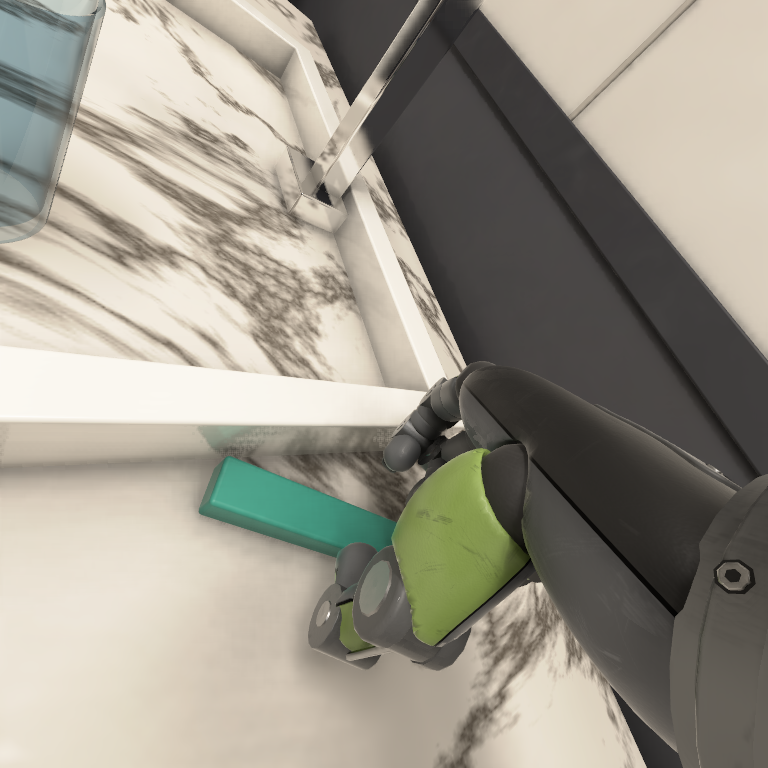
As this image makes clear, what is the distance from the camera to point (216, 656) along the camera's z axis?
0.140 m

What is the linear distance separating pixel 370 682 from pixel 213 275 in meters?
0.220

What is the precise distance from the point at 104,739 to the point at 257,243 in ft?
0.828

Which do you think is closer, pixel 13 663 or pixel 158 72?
pixel 13 663

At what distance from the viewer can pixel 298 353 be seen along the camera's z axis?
0.243 meters

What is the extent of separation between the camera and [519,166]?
0.394 m

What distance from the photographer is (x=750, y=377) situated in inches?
10.09

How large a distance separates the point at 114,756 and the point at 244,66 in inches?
20.39

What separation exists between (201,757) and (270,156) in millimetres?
384

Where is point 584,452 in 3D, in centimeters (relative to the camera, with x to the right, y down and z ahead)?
(3.7, 1.3, 7.4)

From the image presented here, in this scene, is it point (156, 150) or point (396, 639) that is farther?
point (156, 150)

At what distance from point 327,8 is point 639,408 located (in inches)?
32.41

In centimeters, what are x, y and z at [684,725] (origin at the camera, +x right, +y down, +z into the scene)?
(3.7, 4.2, 4.9)

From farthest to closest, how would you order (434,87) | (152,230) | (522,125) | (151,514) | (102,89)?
(434,87), (522,125), (102,89), (152,230), (151,514)

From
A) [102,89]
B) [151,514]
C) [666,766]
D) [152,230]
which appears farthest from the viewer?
[666,766]

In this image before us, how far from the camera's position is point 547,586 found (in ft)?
0.231

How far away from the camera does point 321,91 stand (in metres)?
0.405

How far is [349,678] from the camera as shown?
0.165 meters

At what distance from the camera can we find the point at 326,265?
312 millimetres

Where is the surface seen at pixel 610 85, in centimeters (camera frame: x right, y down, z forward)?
(19.3, -25.4, 33.9)

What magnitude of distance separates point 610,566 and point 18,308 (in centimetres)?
20.9

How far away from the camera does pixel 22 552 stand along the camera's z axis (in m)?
0.122

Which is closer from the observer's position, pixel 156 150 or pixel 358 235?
pixel 156 150
